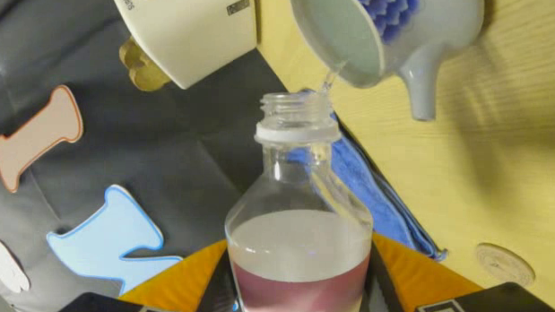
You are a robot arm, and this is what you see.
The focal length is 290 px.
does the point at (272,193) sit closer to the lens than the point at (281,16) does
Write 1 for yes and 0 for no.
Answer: 1
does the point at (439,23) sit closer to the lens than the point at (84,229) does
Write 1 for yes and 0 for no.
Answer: 1
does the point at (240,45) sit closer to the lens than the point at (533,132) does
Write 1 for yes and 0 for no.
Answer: 0
